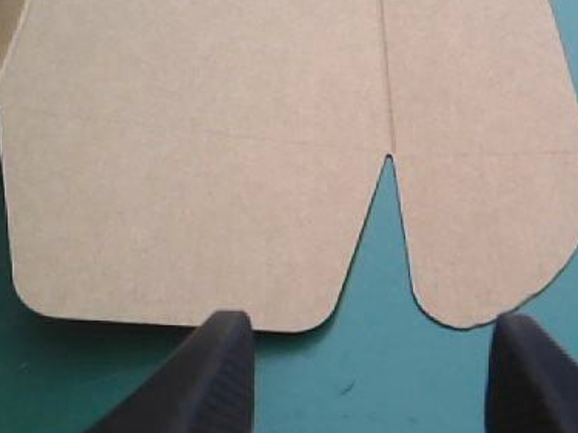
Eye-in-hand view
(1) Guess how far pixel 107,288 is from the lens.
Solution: 30.9 cm
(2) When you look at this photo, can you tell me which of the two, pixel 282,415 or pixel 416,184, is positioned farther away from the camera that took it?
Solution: pixel 416,184
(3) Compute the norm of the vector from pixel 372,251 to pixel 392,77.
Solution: 11.0 cm
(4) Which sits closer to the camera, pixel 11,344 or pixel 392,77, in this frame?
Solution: pixel 11,344
